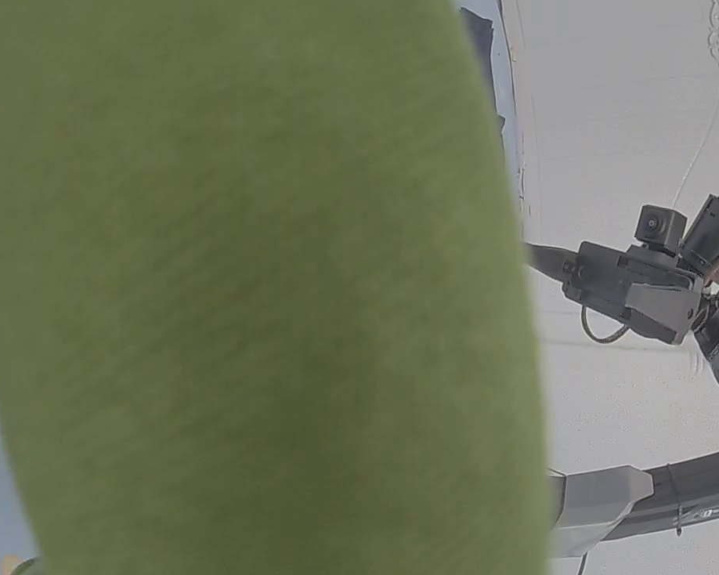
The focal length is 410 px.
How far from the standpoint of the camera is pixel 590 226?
3.049 feet

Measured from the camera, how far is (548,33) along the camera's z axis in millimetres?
899

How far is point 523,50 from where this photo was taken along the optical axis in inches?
37.07

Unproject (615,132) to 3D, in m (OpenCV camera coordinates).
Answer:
(0.621, -0.337, 0.866)

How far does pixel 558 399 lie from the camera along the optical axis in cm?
100.7

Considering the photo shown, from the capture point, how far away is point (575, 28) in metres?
0.863

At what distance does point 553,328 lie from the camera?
1002mm

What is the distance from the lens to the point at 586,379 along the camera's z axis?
965 mm

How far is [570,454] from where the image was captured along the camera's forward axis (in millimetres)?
995

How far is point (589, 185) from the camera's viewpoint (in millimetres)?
916
